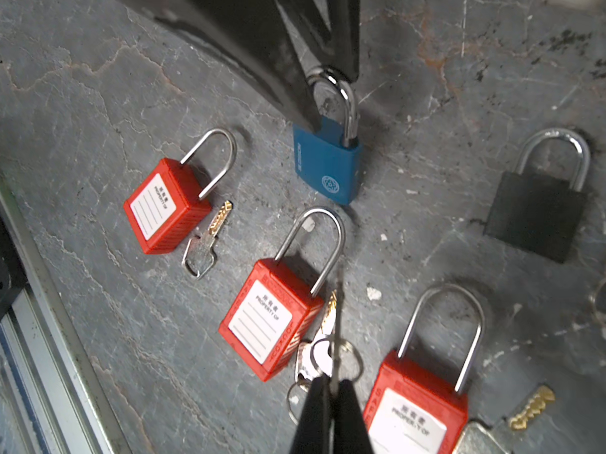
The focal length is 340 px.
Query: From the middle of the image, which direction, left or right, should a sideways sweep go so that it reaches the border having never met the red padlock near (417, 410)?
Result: left
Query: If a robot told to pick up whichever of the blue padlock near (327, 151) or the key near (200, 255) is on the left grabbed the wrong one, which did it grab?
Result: the blue padlock
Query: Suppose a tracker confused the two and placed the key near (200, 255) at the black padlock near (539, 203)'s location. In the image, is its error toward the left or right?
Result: right
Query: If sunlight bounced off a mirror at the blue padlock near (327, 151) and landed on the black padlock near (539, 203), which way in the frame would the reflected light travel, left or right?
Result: right
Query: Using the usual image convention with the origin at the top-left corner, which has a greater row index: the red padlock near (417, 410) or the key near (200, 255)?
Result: the red padlock
